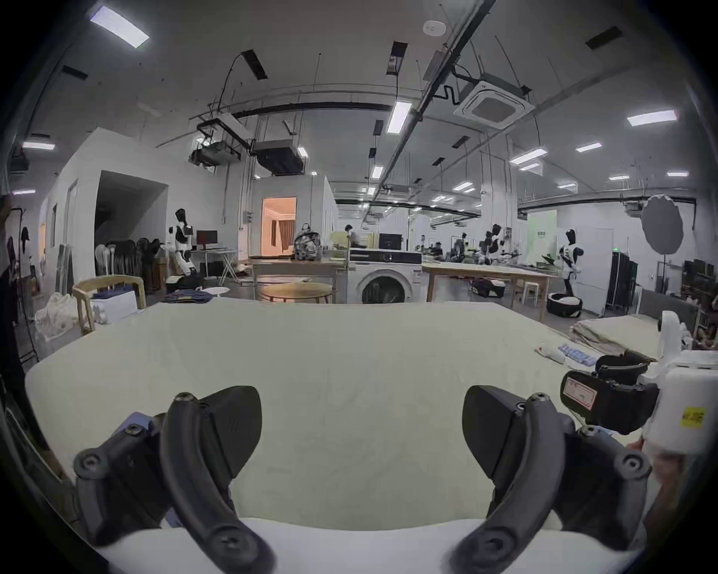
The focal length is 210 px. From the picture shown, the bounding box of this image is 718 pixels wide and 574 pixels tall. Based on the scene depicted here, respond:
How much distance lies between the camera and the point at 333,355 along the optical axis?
0.595 m

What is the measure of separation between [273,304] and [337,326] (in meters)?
0.436

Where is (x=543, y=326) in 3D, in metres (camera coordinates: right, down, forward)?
(0.908, 0.191, 0.782)

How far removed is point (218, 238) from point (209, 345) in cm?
618.3

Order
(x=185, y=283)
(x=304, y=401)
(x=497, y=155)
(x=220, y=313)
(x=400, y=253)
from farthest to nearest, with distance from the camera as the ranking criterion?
(x=497, y=155) > (x=185, y=283) > (x=400, y=253) > (x=220, y=313) > (x=304, y=401)

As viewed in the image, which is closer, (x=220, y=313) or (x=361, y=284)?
(x=220, y=313)

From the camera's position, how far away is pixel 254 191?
588.3 centimetres

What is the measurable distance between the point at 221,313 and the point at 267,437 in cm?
73.2

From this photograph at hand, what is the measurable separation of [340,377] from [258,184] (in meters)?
7.167

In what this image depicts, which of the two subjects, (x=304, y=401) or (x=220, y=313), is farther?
(x=220, y=313)

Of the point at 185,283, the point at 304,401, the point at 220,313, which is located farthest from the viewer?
the point at 185,283

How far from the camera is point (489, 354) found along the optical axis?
58.6 centimetres

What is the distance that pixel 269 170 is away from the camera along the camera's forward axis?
5772 millimetres

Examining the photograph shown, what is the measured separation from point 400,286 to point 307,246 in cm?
85.3

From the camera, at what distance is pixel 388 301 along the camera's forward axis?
1748 mm

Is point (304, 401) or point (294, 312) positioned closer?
point (304, 401)

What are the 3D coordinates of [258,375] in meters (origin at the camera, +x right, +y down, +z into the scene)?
(-0.247, 0.215, 0.460)

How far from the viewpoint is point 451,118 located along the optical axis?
476.0cm

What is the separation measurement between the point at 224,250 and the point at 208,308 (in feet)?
16.843

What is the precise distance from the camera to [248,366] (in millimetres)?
486

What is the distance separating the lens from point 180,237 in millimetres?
2760

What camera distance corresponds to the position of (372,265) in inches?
63.72

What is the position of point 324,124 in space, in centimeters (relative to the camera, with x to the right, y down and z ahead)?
(-117.8, -545.5, 570.1)
